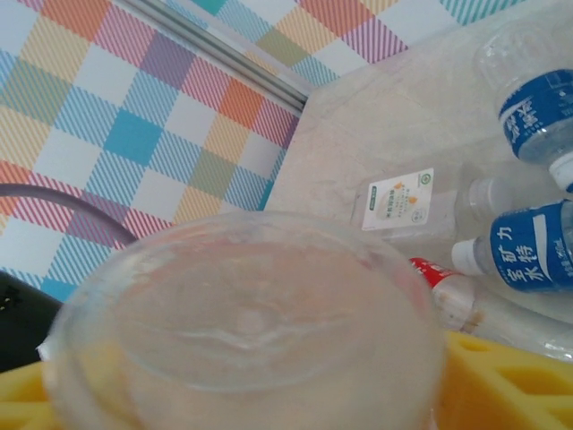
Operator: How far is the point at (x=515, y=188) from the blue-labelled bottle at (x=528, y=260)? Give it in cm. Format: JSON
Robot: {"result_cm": 11.3}
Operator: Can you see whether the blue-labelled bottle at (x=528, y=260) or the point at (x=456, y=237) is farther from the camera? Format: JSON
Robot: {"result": "point at (x=456, y=237)"}
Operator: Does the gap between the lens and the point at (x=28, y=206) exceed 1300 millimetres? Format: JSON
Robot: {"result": false}
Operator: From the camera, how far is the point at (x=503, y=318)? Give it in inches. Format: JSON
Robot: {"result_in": 9.8}
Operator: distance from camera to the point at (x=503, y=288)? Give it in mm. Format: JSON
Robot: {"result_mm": 284}
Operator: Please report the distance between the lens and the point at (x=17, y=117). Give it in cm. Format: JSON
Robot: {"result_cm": 60.0}
